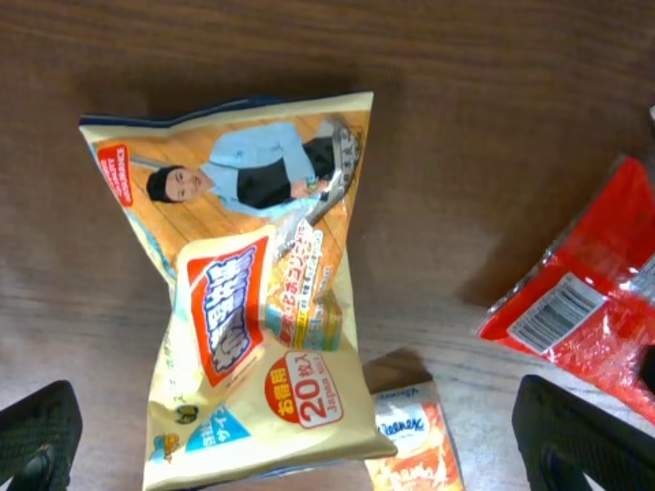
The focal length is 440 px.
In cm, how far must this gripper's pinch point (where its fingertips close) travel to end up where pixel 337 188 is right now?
12.7

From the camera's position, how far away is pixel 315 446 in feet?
0.680

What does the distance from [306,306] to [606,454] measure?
0.167 meters

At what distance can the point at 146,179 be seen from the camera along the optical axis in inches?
7.51

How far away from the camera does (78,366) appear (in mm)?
272

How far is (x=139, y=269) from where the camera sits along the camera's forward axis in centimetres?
25.2

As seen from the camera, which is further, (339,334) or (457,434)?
(457,434)

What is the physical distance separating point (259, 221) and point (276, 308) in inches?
2.44

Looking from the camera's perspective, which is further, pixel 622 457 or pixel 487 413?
pixel 487 413

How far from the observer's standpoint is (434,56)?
22.0cm

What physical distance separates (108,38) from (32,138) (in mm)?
69

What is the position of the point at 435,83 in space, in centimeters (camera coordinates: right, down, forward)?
(5.3, -8.0, 22.3)

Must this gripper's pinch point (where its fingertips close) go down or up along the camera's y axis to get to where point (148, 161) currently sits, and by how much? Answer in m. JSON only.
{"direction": "up", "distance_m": 0.071}

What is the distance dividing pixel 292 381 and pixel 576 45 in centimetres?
21.3

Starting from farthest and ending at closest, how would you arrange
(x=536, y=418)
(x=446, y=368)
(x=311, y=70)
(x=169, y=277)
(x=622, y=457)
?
(x=446, y=368) → (x=311, y=70) → (x=169, y=277) → (x=536, y=418) → (x=622, y=457)

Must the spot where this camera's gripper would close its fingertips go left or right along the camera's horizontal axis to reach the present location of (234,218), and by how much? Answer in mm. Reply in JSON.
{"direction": "left", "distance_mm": 34}

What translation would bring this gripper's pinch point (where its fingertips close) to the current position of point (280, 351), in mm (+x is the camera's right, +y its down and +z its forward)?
(-18, 20, 132)

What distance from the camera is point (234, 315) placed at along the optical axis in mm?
236

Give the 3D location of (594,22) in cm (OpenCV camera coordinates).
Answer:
(12.6, -10.6, 21.6)

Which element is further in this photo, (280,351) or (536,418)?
(280,351)

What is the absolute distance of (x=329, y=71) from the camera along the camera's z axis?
0.221 m

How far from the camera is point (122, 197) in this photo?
19.7 cm

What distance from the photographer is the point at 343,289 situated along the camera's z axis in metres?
0.242

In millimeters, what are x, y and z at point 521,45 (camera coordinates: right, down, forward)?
(93, -96, 218)

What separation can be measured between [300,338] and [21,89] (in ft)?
0.653

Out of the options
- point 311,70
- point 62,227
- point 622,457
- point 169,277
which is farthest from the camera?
point 62,227

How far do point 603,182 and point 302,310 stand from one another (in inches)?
6.74
